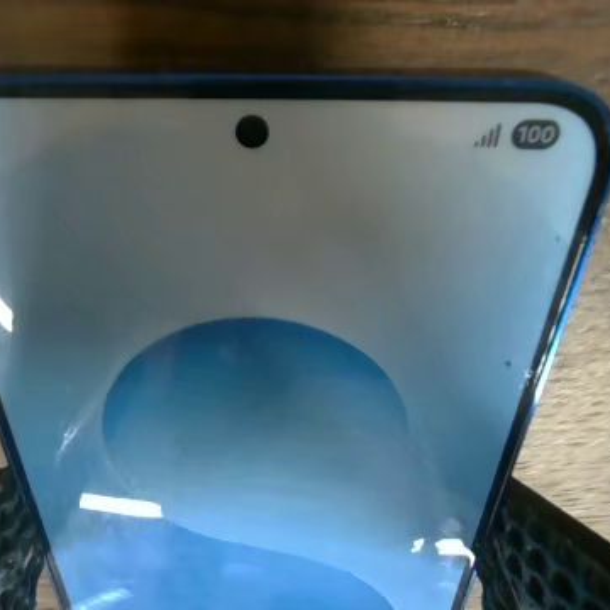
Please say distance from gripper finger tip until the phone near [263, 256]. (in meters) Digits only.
0.050
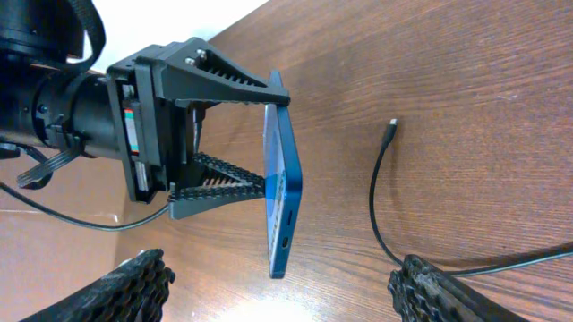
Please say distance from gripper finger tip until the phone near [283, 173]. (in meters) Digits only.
0.046
